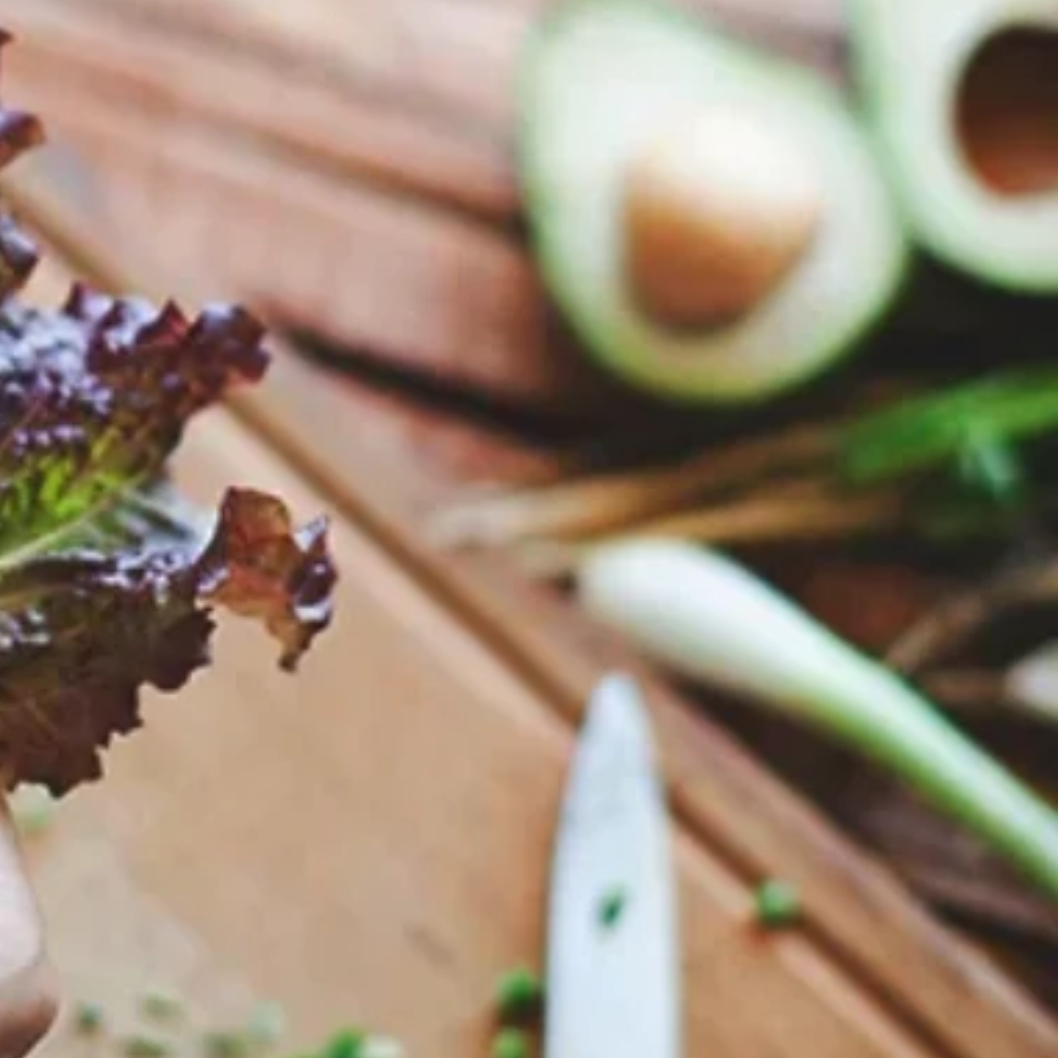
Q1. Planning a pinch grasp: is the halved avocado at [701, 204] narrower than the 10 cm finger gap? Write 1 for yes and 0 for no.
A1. 1

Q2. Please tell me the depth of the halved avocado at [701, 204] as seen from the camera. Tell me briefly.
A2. It's 93.2 cm away.

